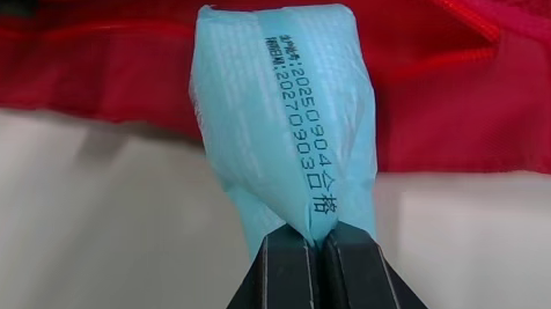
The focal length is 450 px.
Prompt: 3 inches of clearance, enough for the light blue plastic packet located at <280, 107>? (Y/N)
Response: Y

